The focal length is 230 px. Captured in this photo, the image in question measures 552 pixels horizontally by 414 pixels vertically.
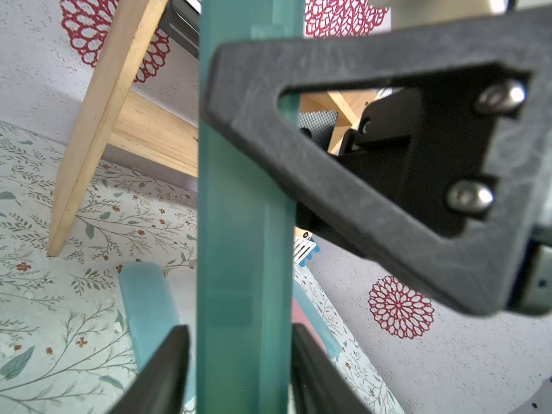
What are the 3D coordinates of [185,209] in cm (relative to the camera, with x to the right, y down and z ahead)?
(-24.6, 0.7, 59.3)

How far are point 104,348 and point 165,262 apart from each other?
176 millimetres

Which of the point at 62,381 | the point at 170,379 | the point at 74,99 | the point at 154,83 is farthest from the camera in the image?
the point at 154,83

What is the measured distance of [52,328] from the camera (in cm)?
24.3

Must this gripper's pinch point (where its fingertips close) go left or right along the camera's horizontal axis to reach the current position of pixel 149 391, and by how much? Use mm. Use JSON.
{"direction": "left", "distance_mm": 21}

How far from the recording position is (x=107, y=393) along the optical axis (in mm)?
243

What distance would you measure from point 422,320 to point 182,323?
71.9 centimetres

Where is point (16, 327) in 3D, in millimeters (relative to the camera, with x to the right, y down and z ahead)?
(-288, 127, 220)

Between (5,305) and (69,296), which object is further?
(69,296)

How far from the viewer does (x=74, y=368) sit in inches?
9.24

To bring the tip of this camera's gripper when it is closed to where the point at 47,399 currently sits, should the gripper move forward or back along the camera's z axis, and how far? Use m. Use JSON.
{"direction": "forward", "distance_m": 0.110}

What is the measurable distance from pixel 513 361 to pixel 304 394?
858 mm

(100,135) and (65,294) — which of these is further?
(65,294)

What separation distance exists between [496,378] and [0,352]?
975 mm

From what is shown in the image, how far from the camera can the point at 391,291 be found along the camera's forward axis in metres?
0.822

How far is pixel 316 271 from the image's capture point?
3.253ft

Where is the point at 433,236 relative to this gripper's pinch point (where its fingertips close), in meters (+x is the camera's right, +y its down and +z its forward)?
(0.049, -0.043, -0.036)

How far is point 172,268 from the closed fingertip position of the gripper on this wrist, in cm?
39.2

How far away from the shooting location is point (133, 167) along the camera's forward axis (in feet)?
1.836

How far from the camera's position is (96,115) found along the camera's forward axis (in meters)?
0.250

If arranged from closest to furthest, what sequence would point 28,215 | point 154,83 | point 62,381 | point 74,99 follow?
point 62,381
point 28,215
point 74,99
point 154,83

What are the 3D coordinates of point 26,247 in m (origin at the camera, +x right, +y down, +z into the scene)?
(-0.345, 0.053, 0.276)

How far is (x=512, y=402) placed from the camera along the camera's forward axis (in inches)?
25.16

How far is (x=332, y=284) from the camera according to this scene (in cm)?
94.3

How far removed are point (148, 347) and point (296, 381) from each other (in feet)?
1.061

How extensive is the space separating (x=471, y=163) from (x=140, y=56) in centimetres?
27.1

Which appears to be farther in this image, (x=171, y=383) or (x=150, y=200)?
(x=150, y=200)
